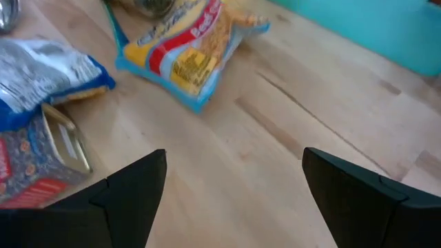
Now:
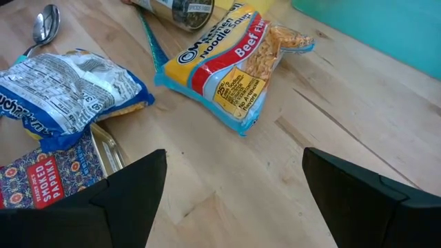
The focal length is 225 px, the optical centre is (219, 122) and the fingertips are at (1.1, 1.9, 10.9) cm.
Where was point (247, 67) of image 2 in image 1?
[201, 45]
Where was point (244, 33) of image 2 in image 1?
[199, 14]
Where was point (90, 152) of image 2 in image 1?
[41, 131]
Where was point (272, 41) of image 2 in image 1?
[226, 20]
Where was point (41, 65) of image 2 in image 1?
out of view
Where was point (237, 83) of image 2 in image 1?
[191, 61]
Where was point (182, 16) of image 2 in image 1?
[143, 1]
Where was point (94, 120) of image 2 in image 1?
[48, 101]
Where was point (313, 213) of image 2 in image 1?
[270, 187]
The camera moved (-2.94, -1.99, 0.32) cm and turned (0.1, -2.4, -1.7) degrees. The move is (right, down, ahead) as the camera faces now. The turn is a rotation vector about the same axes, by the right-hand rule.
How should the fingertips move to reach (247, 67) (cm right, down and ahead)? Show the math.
Same point in image 1: (201, 45)
Lens distortion: small
Corrected for the turn = (201, 45) rotated by (-0.1, 2.4, 1.7) degrees = (213, 45)
Shift in x = 213 − 247 = -34 px
Pixels from centre = 213 − 219 = -6 px
Depth = (focal length × move right − pixels from centre × move ahead) / shift = (225 × (-2.94) − (-6) × 0.32) / (-34) = (-661.5 − (-1.92)) / (-34) = -659.58 / (-34) = 19.4 cm
Right of the camera = (x − centre x) × depth / focal length = (247 − 219) × 19.4 / 225 = 2.4 cm
Down from the camera = (y − centre y) × depth / focal length = (67 − 122) × 19.4 / 225 = -4.7 cm
Offset = (right, down, depth) − fingertips = (2.4, -4.7, 19.4) − (1.1, 1.9, 10.9) = (1.3, -6.6, 8.5) cm
Between the fingers? no
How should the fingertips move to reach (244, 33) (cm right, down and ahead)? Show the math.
Same point in image 1: (199, 14)
Lens distortion: small
Corrected for the turn = (199, 14) rotated by (-0.1, 2.4, 1.7) degrees = (212, 14)
Shift in x = 212 − 244 = -32 px
Pixels from centre = 212 − 219 = -7 px
Depth = (focal length × move right − pixels from centre × move ahead) / shift = (225 × (-2.94) − (-7) × 0.32) / (-32) = (-661.5 − (-2.24)) / (-32) = -659.26 / (-32) = 20.6 cm
Right of the camera = (x − centre x) × depth / focal length = (244 − 219) × 20.6 / 225 = 2.3 cm
Down from the camera = (y − centre y) × depth / focal length = (33 − 122) × 20.6 / 225 = -8.1 cm
Offset = (right, down, depth) − fingertips = (2.3, -8.1, 20.6) − (1.1, 1.9, 10.9) = (1.2, -10.0, 9.7) cm
Between the fingers? no
